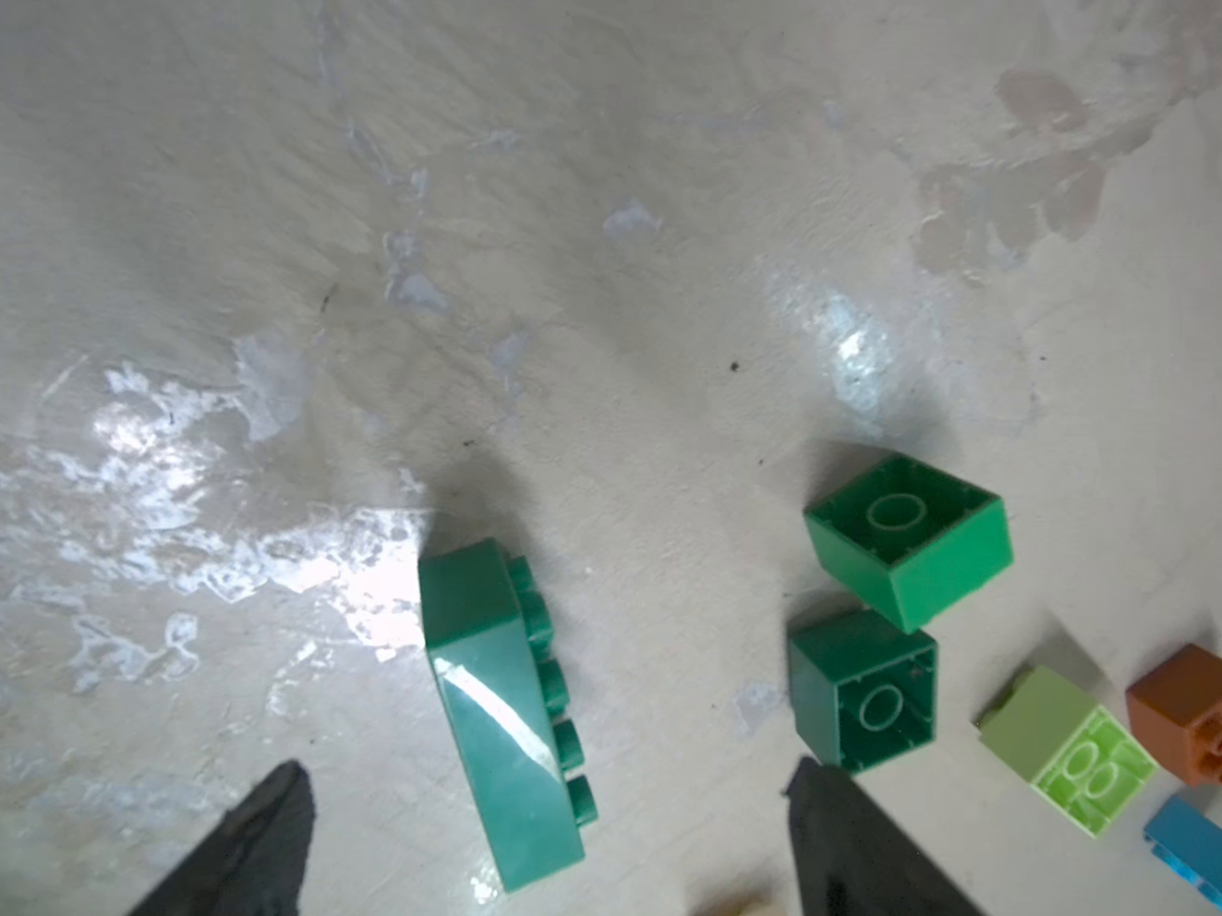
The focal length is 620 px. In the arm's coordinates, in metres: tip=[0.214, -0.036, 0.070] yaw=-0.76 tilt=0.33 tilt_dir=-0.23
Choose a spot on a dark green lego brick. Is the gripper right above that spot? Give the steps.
Dark green lego brick: at (911, 536)
Spot straight below the gripper: (527, 685)
Error right in the image ≈ 0.094 m
Error up in the image ≈ 0.013 m
Image right, in the arm's axes = (cos(yaw), sin(yaw)) = (cos(-0.76), sin(-0.76)) = (0.725, -0.689)
Image up, in the arm's axes = (-sin(yaw), cos(yaw)) = (0.689, 0.725)
Move = error right · image right + error up · image up = 0.094 · (0.725, -0.689) + 0.013 · (0.689, 0.725) = (0.077, -0.055) m
Goal = tip + move = (0.214, -0.036) + (0.077, -0.055) = (0.291, -0.091) m
Distance to move = √(0.077² + (-0.055)²) = 0.095 m
Lined up (within 0.02 m)? 0.095 ≥ 0.02, so no
